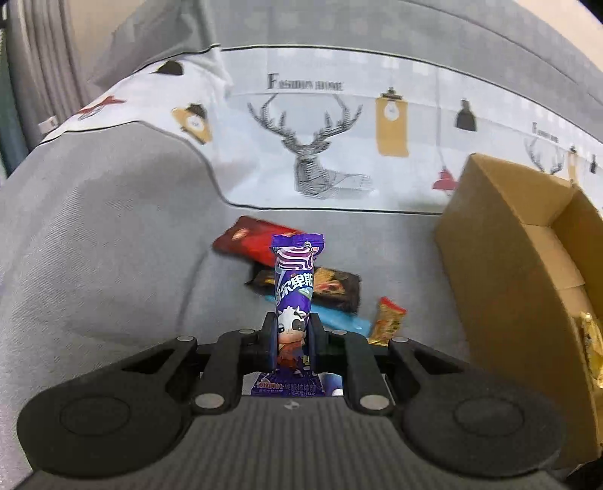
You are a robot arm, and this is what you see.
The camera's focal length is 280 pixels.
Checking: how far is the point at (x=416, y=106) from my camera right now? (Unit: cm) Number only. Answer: 42.9
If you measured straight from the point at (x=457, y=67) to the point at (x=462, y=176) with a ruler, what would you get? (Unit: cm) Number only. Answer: 31.5
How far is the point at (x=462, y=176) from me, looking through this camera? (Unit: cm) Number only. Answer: 28.9
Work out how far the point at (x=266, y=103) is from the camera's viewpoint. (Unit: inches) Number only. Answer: 16.6
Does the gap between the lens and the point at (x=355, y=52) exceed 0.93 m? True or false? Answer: False
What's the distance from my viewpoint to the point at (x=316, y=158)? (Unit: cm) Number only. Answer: 43.9
